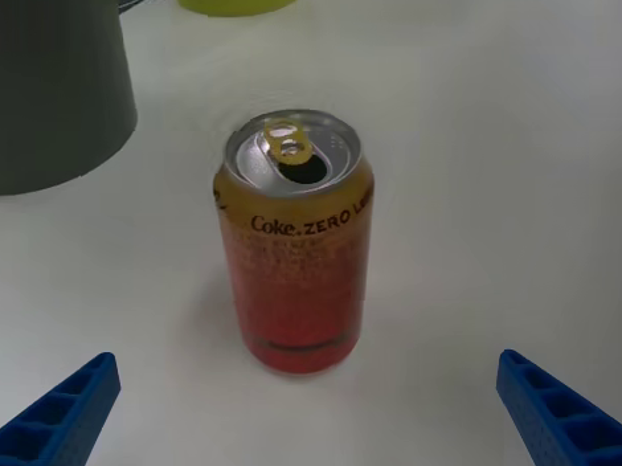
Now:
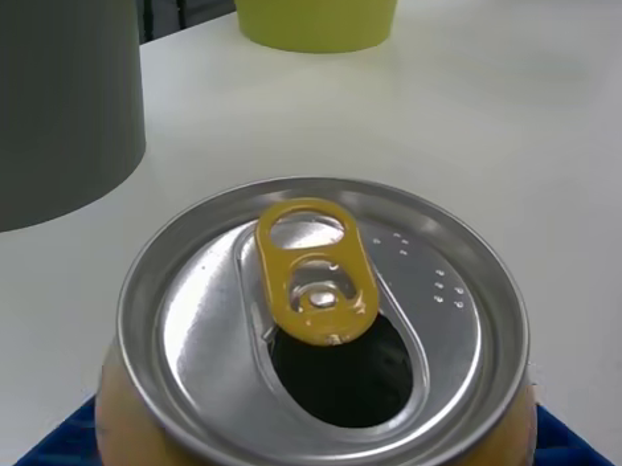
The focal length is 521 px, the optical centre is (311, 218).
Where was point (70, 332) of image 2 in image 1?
[131, 236]
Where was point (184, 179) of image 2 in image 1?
[173, 130]
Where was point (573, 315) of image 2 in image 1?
[444, 176]
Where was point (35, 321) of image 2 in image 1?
[105, 233]
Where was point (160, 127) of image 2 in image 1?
[141, 95]
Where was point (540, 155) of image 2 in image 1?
[425, 74]
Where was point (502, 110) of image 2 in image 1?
[397, 43]
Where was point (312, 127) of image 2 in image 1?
[257, 78]
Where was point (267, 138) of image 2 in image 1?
[225, 91]
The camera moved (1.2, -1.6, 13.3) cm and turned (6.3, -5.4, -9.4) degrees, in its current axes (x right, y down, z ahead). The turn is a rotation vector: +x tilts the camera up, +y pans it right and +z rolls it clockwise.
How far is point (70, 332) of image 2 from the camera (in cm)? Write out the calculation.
In image 1: (131, 236)
Lens distortion: small
Without the rotation = (131, 236) rotated by (-6.3, 5.4, 9.4) degrees = (178, 267)
Shift in x = 178 - 70 = 108 px
Pixels from centre = 178 - 311 = -133 px
Depth = (focal length * move right - pixels from centre * move ahead) / shift = (521 * 1.2 - (-133) * 13.3) / 108 = (625.2 - (-1768.9)) / 108 = 2394.1 / 108 = 22.2 cm
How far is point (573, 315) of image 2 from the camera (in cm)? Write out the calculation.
In image 1: (444, 176)
Lens distortion: small
Without the rotation = (444, 176) rotated by (-6.3, 5.4, 9.4) degrees = (498, 260)
Shift in x = 498 - 573 = -75 px
Pixels from centre = 498 - 311 = 187 px
Depth = (focal length * move right - pixels from centre * move ahead) / shift = (521 * 1.2 - 187 * 13.3) / (-75) = (625.2 - 2487.1) / (-75) = -1861.9 / (-75) = 24.8 cm
